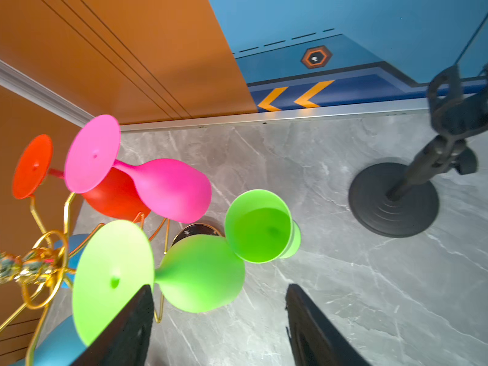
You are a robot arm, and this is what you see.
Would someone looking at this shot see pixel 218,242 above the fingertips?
yes
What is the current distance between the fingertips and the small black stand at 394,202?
34.4 cm
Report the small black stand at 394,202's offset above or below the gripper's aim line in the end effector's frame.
down by 8.5 cm
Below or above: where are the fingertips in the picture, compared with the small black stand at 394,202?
below
